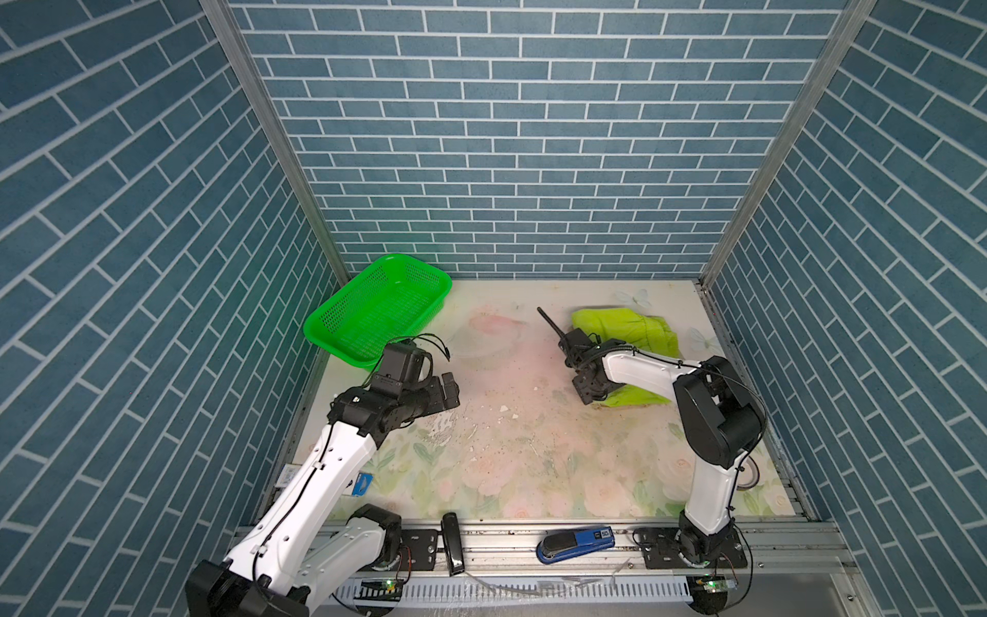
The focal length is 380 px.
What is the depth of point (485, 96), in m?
0.851
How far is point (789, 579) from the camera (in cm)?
76.6
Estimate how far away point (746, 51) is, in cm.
78.8
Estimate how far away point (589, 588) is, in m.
0.713
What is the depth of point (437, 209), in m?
1.084
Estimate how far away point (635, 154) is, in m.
0.957
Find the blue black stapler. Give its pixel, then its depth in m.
(559, 544), 0.712 m
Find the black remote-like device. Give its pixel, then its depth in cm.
(451, 532), 75.0 cm
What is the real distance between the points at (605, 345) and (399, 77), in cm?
72.4
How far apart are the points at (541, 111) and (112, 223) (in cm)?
79.4
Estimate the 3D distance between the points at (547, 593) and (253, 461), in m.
0.675
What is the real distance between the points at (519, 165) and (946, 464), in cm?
97.9
